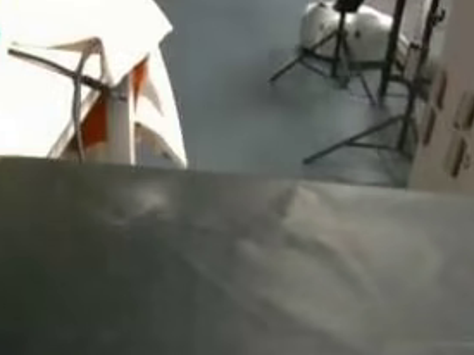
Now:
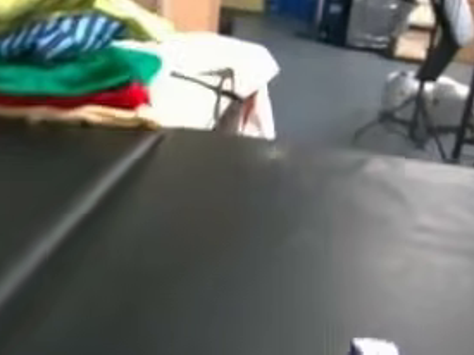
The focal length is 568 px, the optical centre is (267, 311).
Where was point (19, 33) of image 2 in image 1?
out of view
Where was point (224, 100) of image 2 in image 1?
[86, 91]
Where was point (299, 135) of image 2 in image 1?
[213, 80]
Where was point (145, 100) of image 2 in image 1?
out of view
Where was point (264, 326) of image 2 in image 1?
out of view
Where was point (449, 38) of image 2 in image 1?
out of view
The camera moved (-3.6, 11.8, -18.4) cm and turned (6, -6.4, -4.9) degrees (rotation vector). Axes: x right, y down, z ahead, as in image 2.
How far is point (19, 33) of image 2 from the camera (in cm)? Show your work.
In image 1: out of view, so can't triangulate
Depth by eye ~ 60.1 cm
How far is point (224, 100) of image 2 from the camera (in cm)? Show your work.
In image 1: (86, 91)
Lens distortion: small
Corrected for the turn = (86, 91) rotated by (-6, 6.4, 4.9) degrees = (174, 151)
Shift in y = 151 - 100 = 51 px
Pixels from centre = 151 - 311 = -160 px
Depth = (focal length * move down - pixels from centre * move ahead) / shift = (568 * 11.8 - (-160) * (-18.4)) / 51 = (6702.4 - 2944) / 51 = 3758.4 / 51 = 73.7 cm
